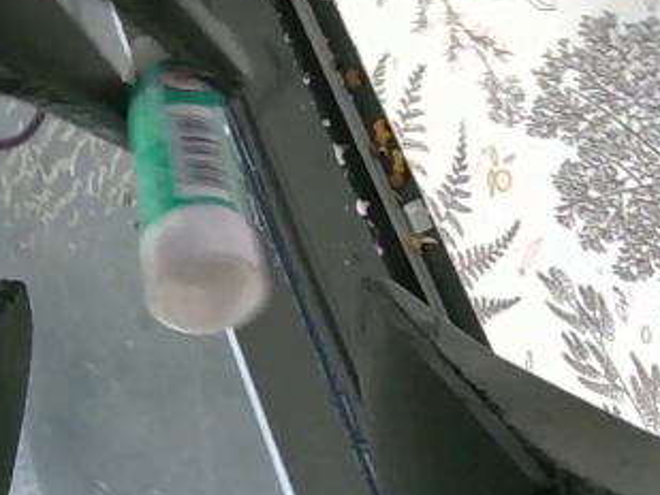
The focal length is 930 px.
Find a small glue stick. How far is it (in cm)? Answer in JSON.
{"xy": [203, 267], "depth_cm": 15.1}
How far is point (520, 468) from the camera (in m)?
0.075
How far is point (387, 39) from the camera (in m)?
0.376
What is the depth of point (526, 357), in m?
0.335
